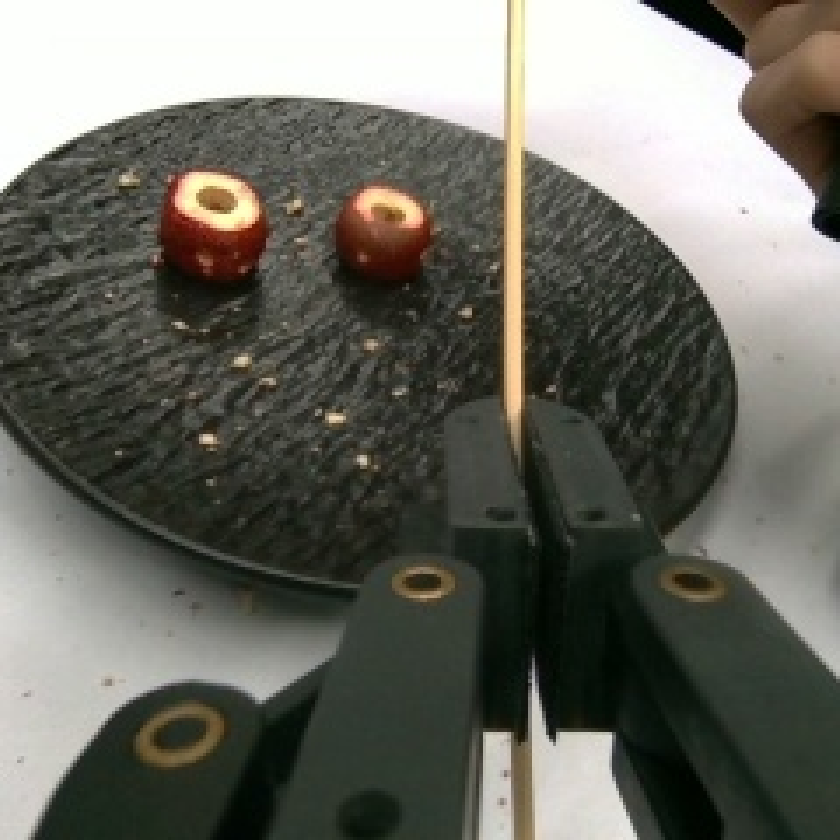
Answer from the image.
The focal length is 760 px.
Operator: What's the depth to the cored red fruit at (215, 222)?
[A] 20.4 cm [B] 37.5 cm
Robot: A
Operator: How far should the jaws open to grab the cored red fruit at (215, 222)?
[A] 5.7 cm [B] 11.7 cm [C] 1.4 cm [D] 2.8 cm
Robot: D
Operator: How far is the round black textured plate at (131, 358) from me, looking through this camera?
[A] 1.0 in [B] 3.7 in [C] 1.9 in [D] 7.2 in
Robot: D
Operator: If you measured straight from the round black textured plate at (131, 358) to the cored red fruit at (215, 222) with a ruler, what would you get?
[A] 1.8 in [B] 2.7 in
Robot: A
